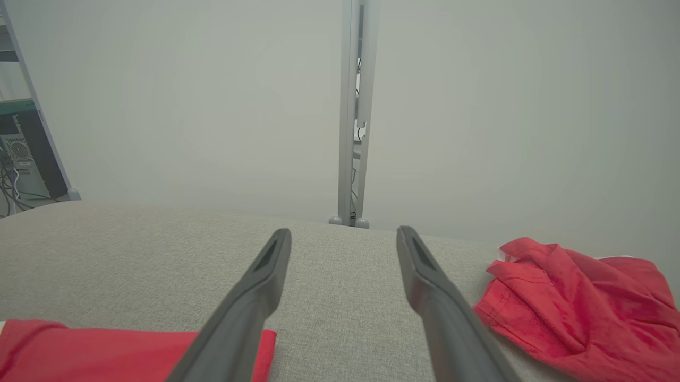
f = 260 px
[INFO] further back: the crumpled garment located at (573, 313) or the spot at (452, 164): the spot at (452, 164)
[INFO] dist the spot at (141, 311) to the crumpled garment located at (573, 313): 16 in
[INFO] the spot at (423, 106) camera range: 23 in
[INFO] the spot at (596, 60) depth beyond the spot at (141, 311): 9 in
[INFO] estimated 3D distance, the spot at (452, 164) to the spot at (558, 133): 9 in
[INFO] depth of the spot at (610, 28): 18 in
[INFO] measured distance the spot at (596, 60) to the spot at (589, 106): 3 in
